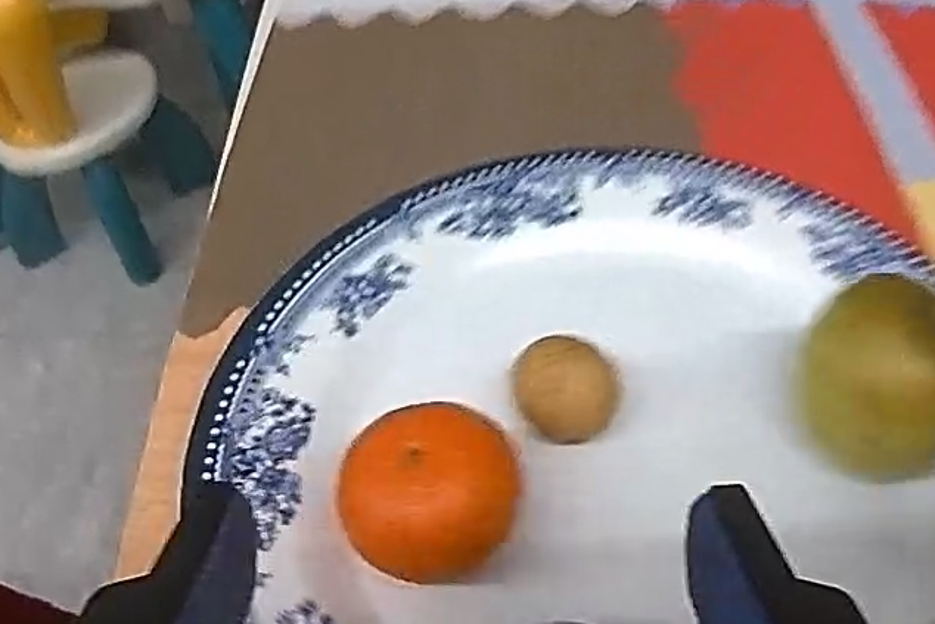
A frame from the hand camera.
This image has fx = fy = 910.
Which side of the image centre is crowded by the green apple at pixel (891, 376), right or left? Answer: right
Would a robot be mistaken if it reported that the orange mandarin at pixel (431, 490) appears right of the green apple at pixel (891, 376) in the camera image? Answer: yes
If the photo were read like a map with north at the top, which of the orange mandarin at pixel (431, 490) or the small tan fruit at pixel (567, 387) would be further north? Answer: the small tan fruit
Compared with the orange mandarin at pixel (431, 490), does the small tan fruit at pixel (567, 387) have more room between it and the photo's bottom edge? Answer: yes
